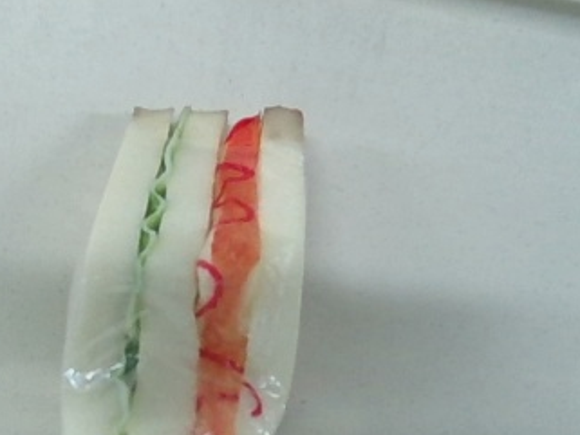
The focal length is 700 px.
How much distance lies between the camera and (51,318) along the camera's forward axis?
212mm

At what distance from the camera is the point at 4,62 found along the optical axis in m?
0.20

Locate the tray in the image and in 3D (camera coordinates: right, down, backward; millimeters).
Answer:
(535,302), at (82, 29, -244)

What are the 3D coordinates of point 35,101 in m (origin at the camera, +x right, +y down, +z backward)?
(-0.076, -0.034, -0.206)

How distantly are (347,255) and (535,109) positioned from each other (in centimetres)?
7.6

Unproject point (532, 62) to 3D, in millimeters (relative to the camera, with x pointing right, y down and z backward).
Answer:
(75, -48, -235)

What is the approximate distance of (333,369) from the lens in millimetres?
232

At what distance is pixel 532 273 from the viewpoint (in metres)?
0.24

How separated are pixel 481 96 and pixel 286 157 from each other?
0.300 ft

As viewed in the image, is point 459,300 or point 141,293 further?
point 459,300

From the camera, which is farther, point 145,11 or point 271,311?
point 145,11

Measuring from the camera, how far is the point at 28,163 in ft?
0.68

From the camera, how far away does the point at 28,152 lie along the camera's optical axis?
0.21m

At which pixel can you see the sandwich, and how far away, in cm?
[183,334], 13.2 cm

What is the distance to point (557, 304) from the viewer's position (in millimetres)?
245

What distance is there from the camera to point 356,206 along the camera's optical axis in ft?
0.75

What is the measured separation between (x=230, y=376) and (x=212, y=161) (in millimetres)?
55

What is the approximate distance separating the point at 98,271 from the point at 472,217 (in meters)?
0.14

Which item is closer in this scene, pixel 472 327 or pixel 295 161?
pixel 295 161
